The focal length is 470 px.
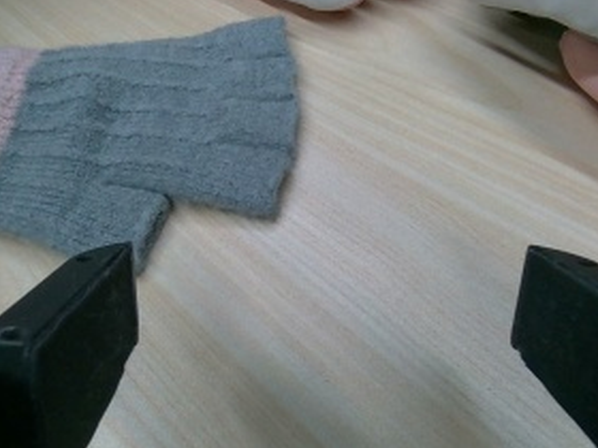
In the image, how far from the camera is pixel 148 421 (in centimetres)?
12.1

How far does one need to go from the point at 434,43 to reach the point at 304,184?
0.085 meters

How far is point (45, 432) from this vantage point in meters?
0.060

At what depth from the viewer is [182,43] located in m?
0.188

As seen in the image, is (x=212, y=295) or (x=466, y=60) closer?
(x=212, y=295)

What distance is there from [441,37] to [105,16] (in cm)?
15.2

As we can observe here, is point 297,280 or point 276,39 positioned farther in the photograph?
point 276,39

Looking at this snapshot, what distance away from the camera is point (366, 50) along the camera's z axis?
0.624ft

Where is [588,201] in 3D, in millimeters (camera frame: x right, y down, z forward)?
(90, -7, 147)

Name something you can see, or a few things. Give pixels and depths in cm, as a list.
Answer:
- glove (137, 135): 16.2 cm

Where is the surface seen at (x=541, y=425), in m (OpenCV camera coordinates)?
(0.060, 0.050, 0.116)

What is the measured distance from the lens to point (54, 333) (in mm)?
62

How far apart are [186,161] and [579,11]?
0.128 metres

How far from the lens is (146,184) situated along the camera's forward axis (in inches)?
6.01

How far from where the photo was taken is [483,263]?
139 mm

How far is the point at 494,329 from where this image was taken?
12.9 cm

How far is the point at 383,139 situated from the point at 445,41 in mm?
58

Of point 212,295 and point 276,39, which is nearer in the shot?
point 212,295
